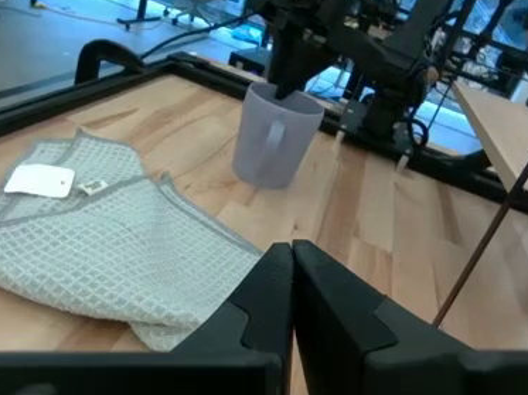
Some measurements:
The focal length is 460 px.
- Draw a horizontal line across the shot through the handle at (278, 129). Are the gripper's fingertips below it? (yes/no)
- yes
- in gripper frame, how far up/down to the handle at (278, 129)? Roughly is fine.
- down by 6cm
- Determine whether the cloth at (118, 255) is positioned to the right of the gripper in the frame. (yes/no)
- no
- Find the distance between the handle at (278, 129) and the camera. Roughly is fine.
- approx. 48cm
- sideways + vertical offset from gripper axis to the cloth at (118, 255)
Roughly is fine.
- left by 10cm, then down by 10cm
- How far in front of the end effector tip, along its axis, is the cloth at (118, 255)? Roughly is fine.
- approx. 18cm
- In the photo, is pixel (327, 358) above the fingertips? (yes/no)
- no
